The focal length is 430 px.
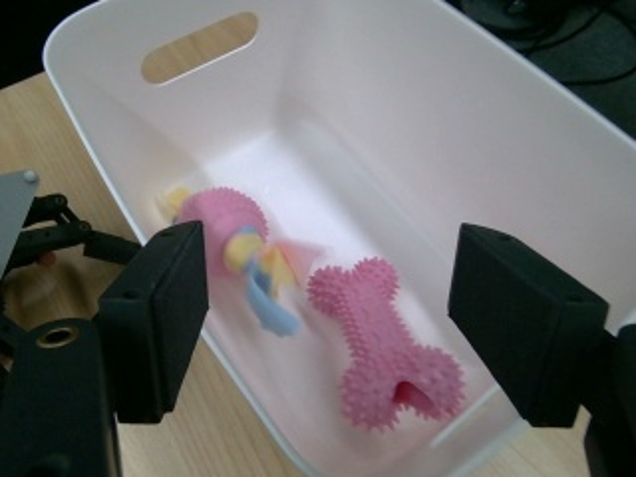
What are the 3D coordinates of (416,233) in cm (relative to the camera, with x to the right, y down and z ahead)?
(7.1, -0.4, 31.7)

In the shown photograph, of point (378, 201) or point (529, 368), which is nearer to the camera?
point (529, 368)

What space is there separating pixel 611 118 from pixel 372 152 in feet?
4.150

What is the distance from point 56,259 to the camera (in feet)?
1.000

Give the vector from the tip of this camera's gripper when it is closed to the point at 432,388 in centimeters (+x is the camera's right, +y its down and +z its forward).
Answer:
(5.2, 6.3, 9.7)

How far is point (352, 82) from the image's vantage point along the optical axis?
1.004 feet

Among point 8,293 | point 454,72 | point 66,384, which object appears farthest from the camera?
point 8,293

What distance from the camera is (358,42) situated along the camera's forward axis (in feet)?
0.923

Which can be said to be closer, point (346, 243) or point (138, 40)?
point (138, 40)

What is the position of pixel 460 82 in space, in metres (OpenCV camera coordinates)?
(0.075, -0.083, 0.234)

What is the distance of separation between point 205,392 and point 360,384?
108 millimetres

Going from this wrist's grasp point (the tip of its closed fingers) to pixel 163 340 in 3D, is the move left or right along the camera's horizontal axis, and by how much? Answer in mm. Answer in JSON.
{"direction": "left", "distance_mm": 29}

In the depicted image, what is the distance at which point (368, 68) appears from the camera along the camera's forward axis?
28.6 centimetres

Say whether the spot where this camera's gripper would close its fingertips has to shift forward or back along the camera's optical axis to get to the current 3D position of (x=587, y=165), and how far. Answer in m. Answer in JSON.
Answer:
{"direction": "forward", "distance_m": 0.087}

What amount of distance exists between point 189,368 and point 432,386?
152 millimetres

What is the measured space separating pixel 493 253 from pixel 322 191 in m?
0.253

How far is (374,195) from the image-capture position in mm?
332

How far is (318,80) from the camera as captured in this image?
325mm

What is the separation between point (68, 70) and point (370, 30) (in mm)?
174

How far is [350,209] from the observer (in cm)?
32.9

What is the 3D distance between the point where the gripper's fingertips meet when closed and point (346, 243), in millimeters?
204

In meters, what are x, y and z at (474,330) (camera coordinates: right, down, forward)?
(0.034, 0.020, 0.096)

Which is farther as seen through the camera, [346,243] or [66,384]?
[346,243]

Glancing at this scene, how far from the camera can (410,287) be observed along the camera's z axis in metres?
0.300

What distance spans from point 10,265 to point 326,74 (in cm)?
24.4

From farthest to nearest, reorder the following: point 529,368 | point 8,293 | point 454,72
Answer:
point 8,293 > point 454,72 > point 529,368

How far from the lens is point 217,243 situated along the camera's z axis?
0.258 m
